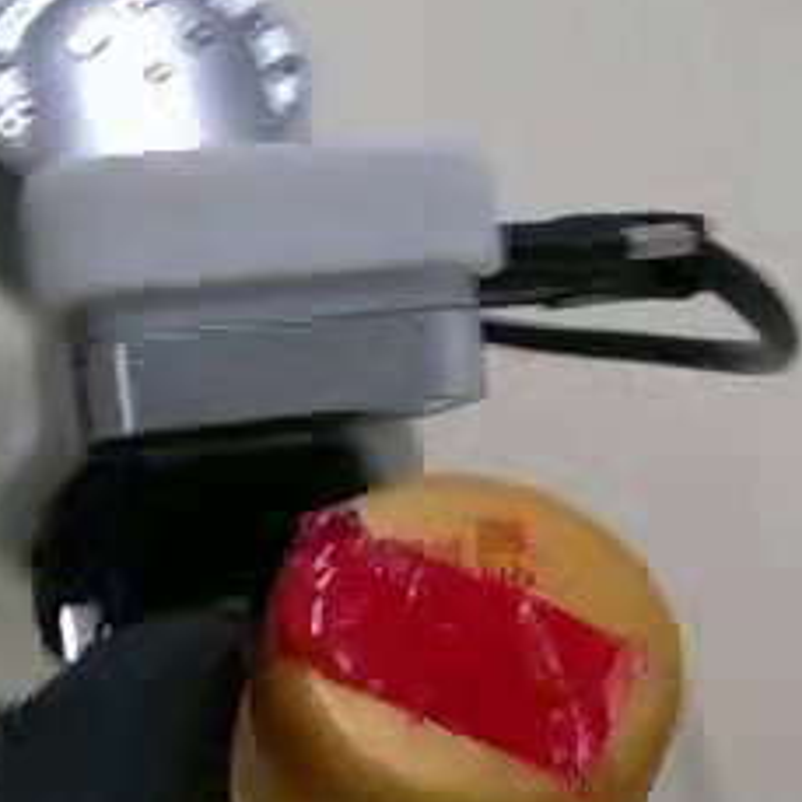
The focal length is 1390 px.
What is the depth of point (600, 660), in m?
0.10
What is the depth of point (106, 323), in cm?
15.4
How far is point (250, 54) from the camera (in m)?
0.23
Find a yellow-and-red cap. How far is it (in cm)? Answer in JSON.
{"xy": [460, 670], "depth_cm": 9.6}
